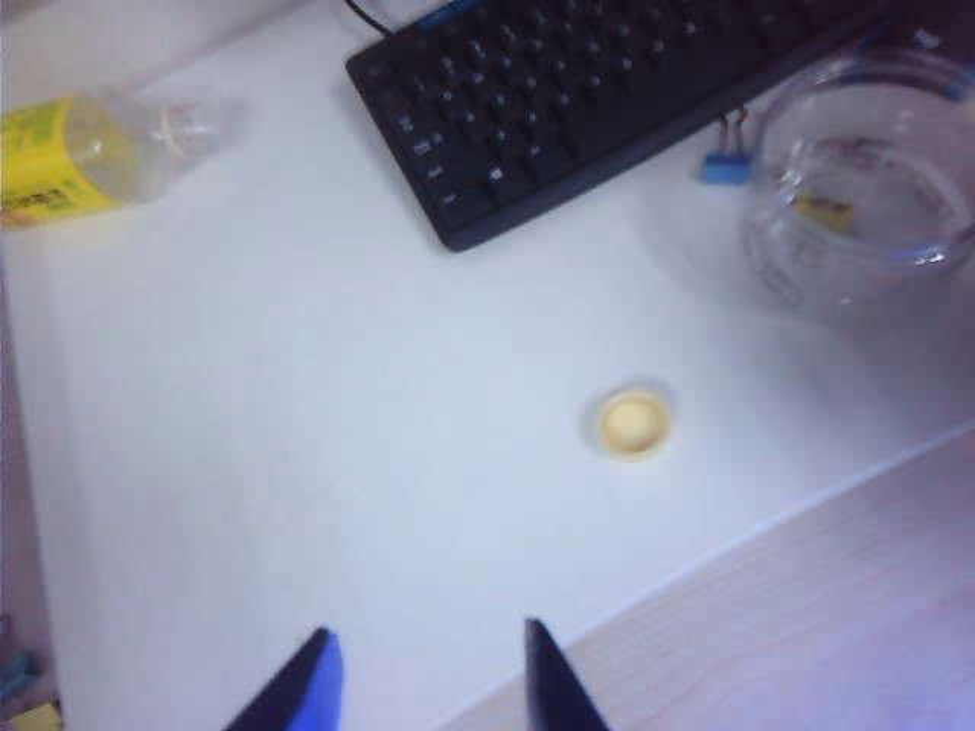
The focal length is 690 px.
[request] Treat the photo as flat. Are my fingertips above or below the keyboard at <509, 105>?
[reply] The fingertips appear below the keyboard at <509, 105> in the photo.
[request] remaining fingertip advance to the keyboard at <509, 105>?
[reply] The keyboard at <509, 105>: 13.2 inches.
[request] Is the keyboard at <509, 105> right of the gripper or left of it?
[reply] Right, as far as I can tell.
